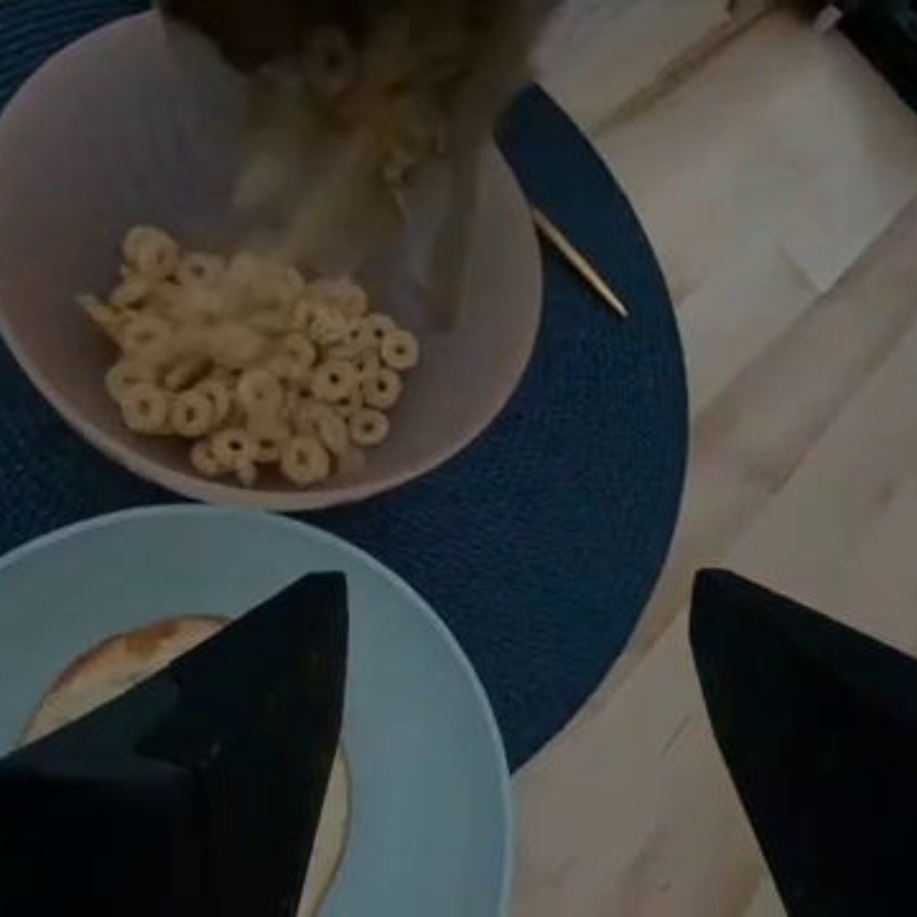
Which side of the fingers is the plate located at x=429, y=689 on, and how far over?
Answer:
2.0 centimeters left
